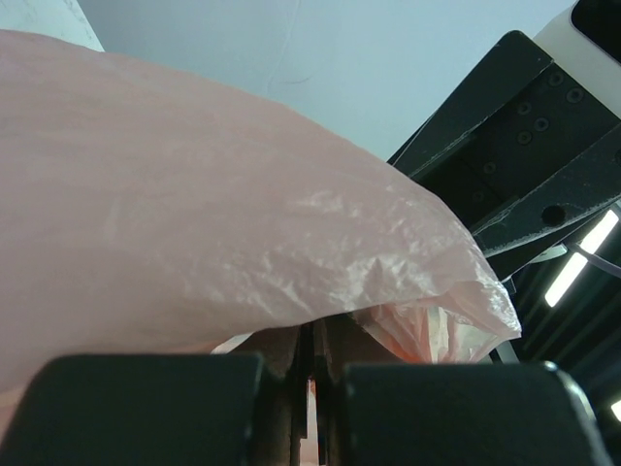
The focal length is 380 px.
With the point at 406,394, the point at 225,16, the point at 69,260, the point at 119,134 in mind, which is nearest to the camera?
the point at 406,394

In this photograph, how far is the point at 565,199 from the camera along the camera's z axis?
0.136m

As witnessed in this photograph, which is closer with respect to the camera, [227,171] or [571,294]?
[227,171]

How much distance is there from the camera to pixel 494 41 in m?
0.603

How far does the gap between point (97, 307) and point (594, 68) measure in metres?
0.182

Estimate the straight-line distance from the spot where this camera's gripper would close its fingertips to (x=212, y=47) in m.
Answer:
0.518

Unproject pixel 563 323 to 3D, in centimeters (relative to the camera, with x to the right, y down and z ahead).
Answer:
(189.5, 68.5, 288.3)

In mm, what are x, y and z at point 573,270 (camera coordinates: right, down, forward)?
(1930, 269, 2815)

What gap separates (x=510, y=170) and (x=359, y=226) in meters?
0.096

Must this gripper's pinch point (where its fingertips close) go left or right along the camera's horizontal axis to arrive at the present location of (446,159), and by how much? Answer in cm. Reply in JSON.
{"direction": "right", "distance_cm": 5.4}

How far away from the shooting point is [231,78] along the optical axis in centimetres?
59.1

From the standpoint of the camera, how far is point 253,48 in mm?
561

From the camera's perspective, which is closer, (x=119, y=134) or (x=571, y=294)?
(x=119, y=134)

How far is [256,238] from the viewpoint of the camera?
0.088 metres

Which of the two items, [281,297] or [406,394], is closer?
[406,394]

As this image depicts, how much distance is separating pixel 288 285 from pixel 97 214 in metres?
0.047

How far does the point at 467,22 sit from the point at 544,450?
679mm

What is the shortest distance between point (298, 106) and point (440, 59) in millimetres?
243

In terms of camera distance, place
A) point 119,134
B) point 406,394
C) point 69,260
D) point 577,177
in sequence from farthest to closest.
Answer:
point 577,177, point 119,134, point 69,260, point 406,394

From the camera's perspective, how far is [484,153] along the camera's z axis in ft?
0.526

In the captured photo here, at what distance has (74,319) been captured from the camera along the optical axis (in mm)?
79

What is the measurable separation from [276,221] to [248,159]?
0.073 feet

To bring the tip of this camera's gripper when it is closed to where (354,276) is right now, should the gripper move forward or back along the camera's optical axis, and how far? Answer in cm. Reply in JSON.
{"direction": "back", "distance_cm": 6.1}

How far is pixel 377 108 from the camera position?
2.194 ft

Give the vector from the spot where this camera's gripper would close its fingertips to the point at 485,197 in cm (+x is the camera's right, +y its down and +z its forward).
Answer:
(7.5, -3.4, 1.4)

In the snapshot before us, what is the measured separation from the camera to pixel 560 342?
2.939 m

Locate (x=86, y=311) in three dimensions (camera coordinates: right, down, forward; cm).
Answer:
(-4.8, 1.6, 7.9)
